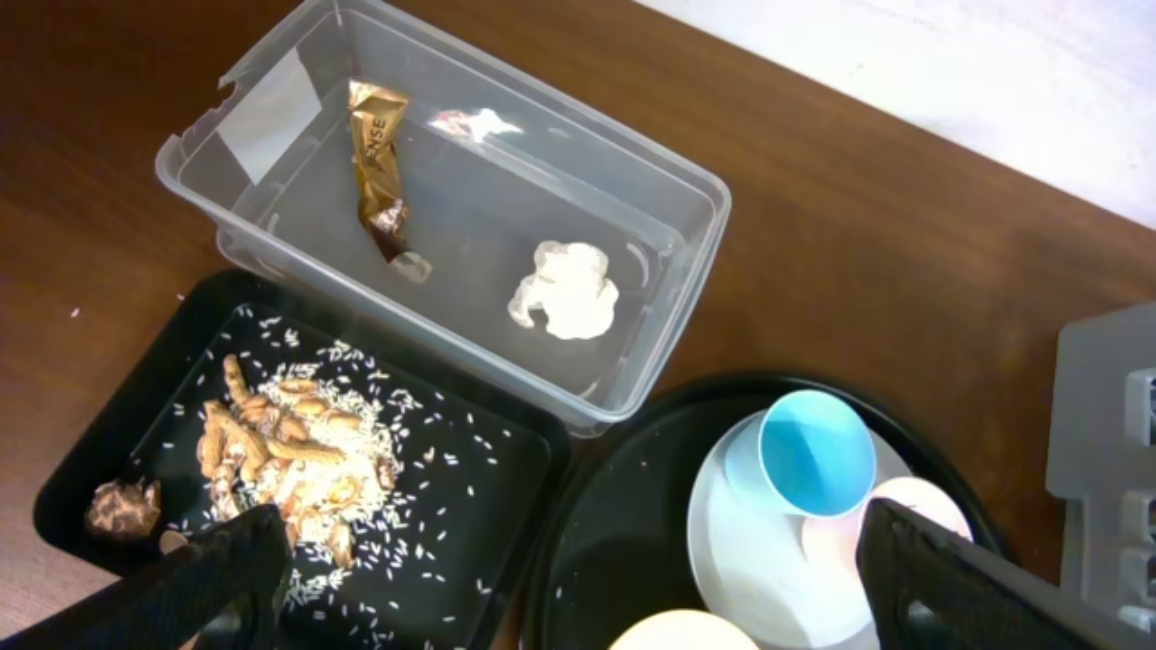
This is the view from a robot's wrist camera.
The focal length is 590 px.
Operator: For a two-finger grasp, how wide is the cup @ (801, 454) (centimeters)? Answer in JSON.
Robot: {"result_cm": 9.1}
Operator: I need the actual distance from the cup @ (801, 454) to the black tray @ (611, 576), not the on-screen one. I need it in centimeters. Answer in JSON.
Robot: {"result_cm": 15.2}
